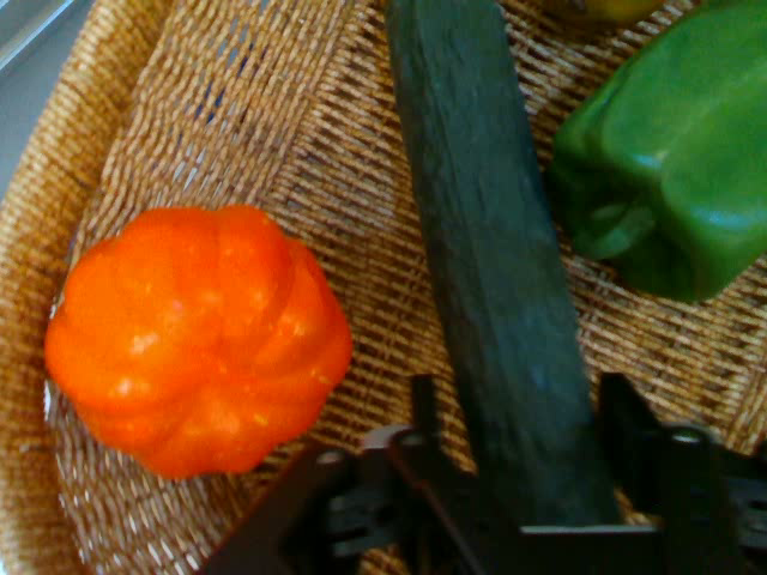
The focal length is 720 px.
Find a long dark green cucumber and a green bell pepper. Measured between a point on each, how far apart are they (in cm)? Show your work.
Long dark green cucumber: at (490, 241), depth ≈ 19.7 cm
Green bell pepper: at (670, 181), depth ≈ 18.2 cm
Gap in the image plane ≈ 4.5 cm
Depth gap = 19.7 - 18.2 = 1.5 cm
Total distance = sqrt(gap in the image plane^2 + depth gap^2) = sqrt(4.5^2 + 1.5^2) = 4.7 cm
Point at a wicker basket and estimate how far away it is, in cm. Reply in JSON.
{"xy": [48, 181], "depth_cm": 19.8}
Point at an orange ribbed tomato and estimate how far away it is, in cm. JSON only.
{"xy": [198, 336], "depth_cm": 18.4}
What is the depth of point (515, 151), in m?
0.205
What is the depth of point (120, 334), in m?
0.182
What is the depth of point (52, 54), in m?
0.358
